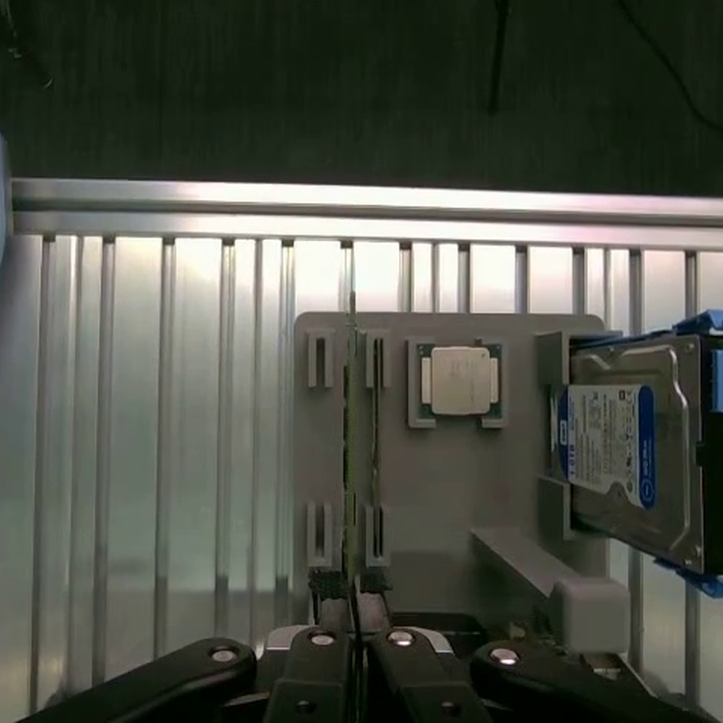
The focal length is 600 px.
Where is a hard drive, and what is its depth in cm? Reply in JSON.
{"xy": [649, 417], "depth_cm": 27.8}
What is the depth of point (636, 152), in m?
1.285
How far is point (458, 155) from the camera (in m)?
1.260
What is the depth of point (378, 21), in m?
1.267
